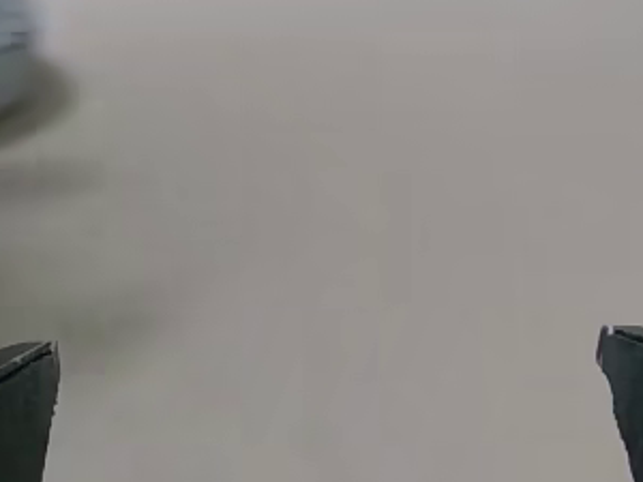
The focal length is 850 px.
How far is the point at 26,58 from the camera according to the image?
0.330 metres

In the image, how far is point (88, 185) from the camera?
29.9cm

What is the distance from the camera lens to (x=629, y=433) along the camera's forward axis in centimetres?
10.0

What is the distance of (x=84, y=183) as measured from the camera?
300 millimetres
